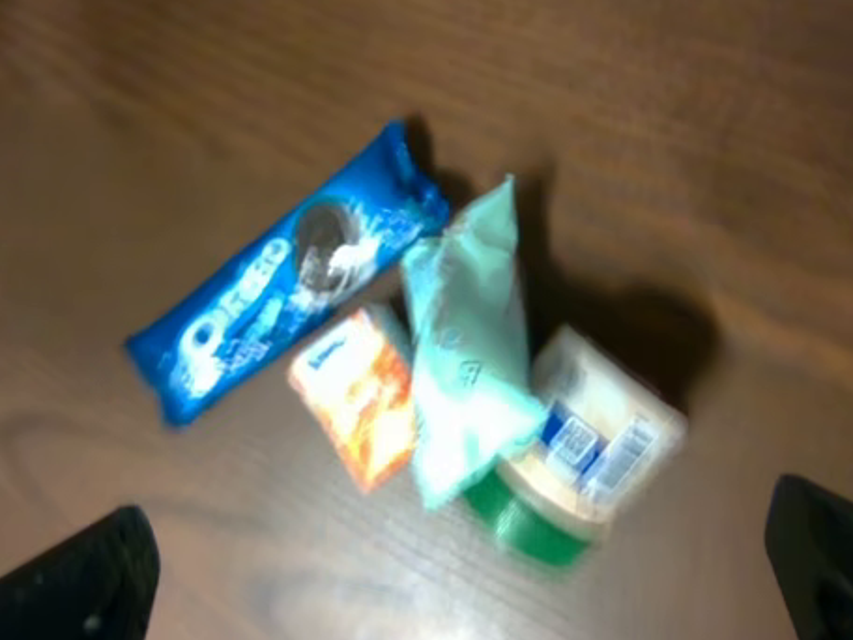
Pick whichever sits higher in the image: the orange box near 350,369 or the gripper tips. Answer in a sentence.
In the image, the orange box near 350,369 appears higher than the gripper tips.
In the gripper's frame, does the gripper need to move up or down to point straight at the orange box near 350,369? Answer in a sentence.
For pointing at the orange box near 350,369, the required vertical shift in the end effector's frame is down.
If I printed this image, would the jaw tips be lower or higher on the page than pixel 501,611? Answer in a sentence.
In the image, the jaw tips appear higher than pixel 501,611.
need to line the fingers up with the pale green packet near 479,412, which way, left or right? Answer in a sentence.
To bring the tool in line with the pale green packet near 479,412, nudge it right.
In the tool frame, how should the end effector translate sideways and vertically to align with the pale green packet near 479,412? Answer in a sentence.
To line the gripper up with the pale green packet near 479,412 in its own frame, it should move 0.013 m right and 0.054 m down.
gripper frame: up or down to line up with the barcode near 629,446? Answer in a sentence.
To aim directly at the barcode near 629,446, the end effector must shift, in its own frame, down.
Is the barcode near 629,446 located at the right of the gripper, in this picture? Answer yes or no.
Yes.
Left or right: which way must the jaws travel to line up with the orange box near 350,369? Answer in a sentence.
In this image, the orange box near 350,369 sits on the gripper's left.
